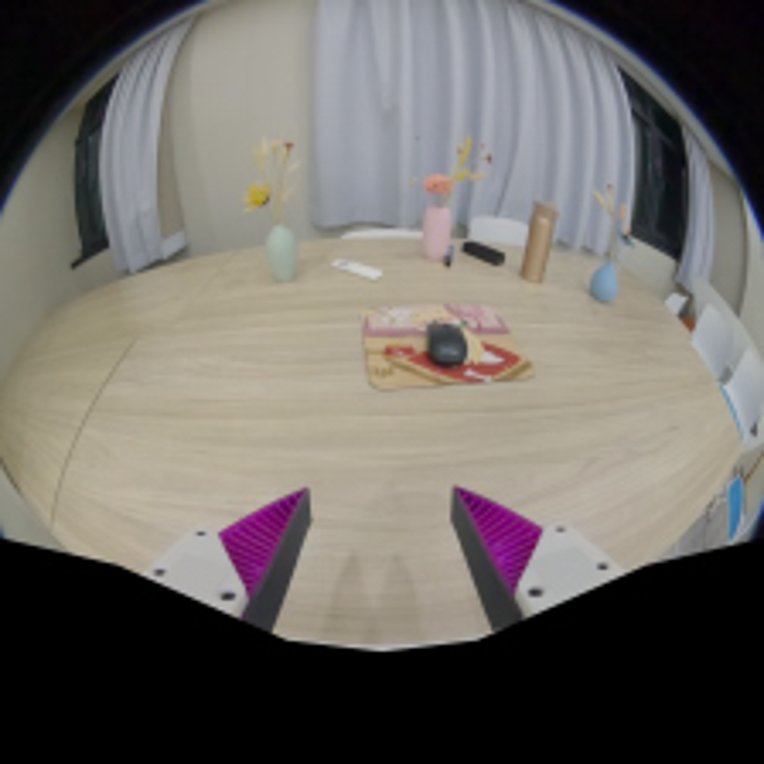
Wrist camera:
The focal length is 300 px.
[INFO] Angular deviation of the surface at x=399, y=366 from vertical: 89°
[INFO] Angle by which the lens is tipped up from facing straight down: 45°
